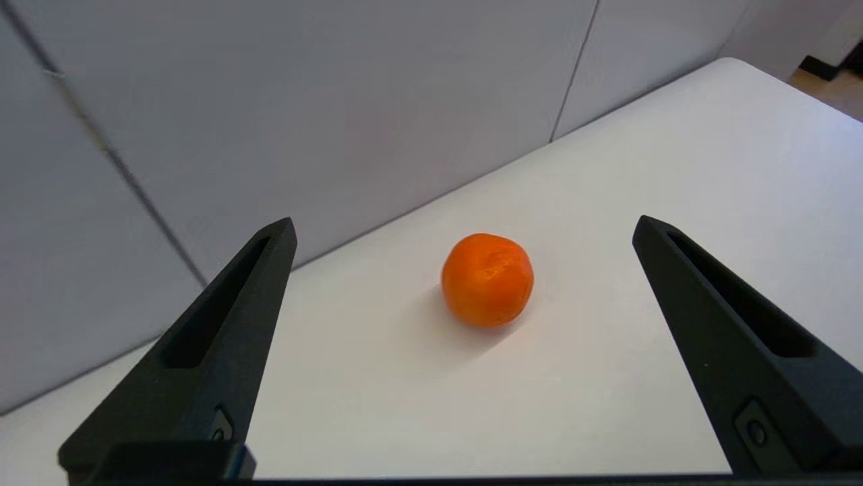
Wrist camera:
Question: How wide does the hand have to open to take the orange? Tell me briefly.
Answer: The orange: about 7.4 cm.

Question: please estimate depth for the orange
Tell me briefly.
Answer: Roughly 33.3 cm from the viewpoint.

